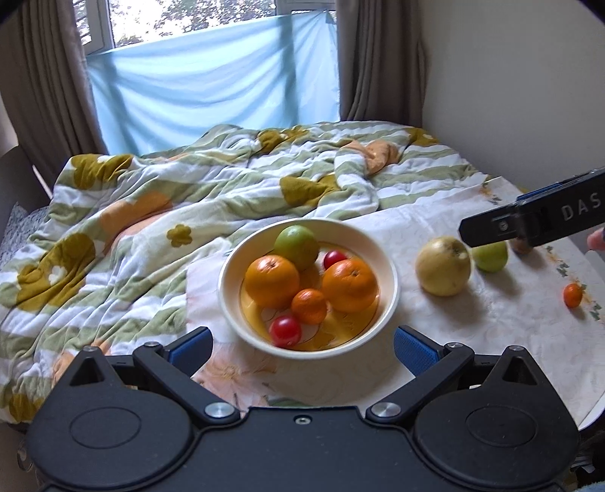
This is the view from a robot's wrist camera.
> Depth estimate for the spot at x=477, y=157, please.
Options: 220.6 cm | 483.5 cm | 100.7 cm
100.7 cm
> Let me know the depth of the spot at x=237, y=375.
Options: 42.8 cm | 25.5 cm
25.5 cm
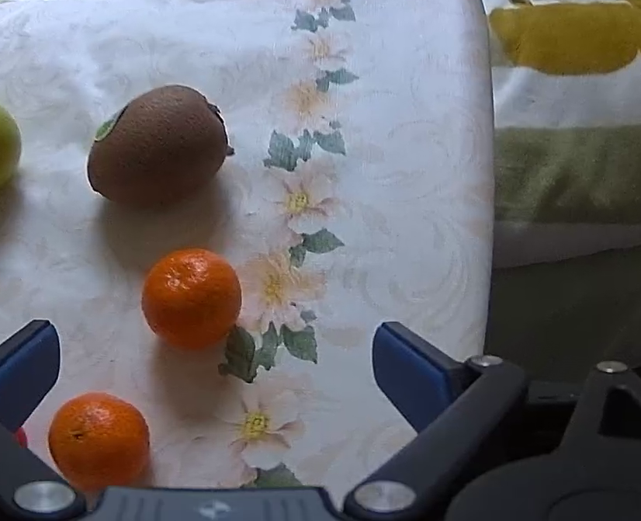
> Depth estimate for the spot at x=219, y=335, please.
Options: 9.6 cm | 4.5 cm | 20.4 cm
20.4 cm
> Let me know the depth of the spot at x=85, y=88.
Options: 28.7 cm | 15.9 cm | 8.9 cm | 4.9 cm
28.7 cm
